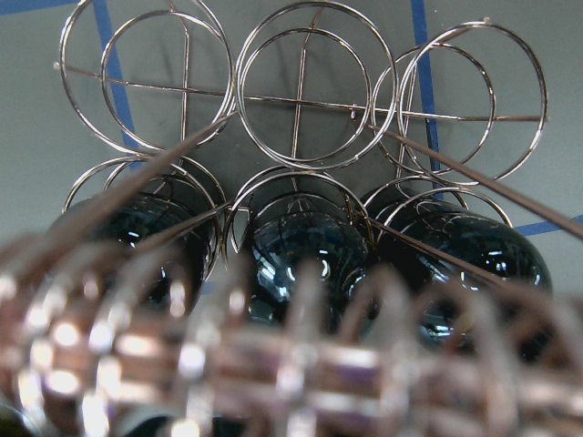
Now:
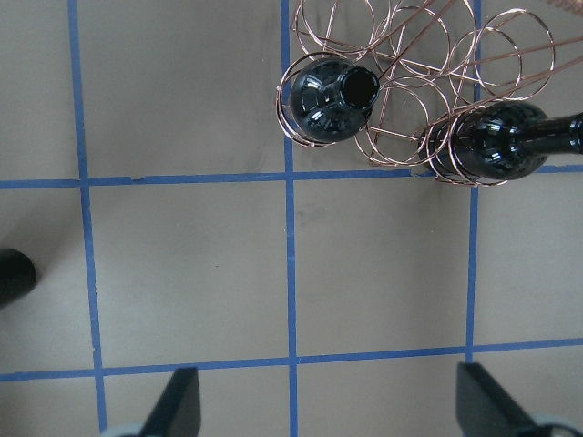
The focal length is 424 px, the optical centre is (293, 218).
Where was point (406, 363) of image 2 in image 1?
out of view
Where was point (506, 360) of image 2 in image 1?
out of view
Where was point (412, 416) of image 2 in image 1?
out of view
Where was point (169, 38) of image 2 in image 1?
out of view
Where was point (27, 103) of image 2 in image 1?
out of view
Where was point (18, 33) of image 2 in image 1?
out of view
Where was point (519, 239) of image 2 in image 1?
hidden
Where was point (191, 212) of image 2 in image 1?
hidden
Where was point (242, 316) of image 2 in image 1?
out of view
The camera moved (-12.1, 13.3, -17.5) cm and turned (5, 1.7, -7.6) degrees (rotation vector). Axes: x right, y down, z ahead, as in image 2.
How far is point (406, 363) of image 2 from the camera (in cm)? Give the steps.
Match in image 1: out of view, so can't triangulate
Estimated depth ≈ 56.8 cm
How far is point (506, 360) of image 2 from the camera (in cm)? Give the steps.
Match in image 1: out of view, so can't triangulate
Estimated depth ≈ 58.0 cm
